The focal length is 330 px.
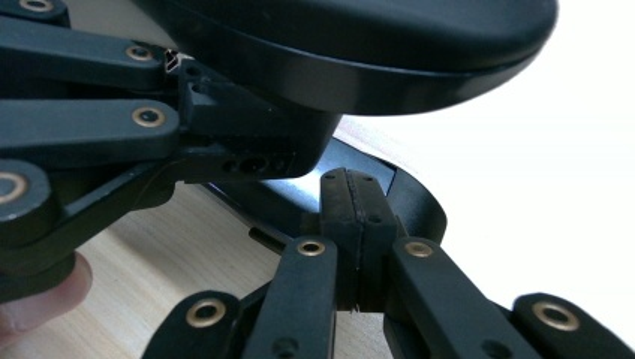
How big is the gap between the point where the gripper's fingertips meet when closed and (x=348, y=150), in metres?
0.03

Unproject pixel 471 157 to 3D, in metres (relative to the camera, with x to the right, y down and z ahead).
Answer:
(0.068, -0.009, 0.143)

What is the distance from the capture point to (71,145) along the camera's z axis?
0.07m

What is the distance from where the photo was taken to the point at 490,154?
0.471 feet

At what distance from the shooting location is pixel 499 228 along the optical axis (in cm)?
12.6

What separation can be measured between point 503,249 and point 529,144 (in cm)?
5.4

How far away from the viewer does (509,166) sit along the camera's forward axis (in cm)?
14.0

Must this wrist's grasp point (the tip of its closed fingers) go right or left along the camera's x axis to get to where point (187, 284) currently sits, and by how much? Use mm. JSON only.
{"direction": "left", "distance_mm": 56}

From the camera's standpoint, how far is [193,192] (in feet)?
0.45

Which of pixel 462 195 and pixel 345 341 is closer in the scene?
pixel 345 341

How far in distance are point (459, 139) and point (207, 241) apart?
0.385 ft

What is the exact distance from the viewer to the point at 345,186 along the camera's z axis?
92 mm

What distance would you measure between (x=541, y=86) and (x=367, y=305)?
154 mm

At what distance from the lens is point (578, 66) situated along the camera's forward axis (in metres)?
0.17

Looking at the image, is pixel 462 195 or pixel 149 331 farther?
pixel 462 195

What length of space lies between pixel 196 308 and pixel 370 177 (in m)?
0.06

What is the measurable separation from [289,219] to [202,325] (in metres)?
0.06

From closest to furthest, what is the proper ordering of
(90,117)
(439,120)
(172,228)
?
(90,117) → (172,228) → (439,120)

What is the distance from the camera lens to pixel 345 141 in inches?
5.86

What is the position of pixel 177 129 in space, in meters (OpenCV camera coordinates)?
(-0.035, -0.013, 0.082)

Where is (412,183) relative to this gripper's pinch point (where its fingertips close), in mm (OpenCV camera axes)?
(27, -5, 10)

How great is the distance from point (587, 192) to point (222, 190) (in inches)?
5.89

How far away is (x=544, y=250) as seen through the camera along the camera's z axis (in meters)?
0.12

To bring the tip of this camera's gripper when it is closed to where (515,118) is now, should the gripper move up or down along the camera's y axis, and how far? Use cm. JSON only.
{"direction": "up", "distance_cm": 3.5}

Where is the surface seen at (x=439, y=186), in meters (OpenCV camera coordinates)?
(0.051, 0.003, 0.136)

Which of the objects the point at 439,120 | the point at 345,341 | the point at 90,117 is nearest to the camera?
the point at 90,117
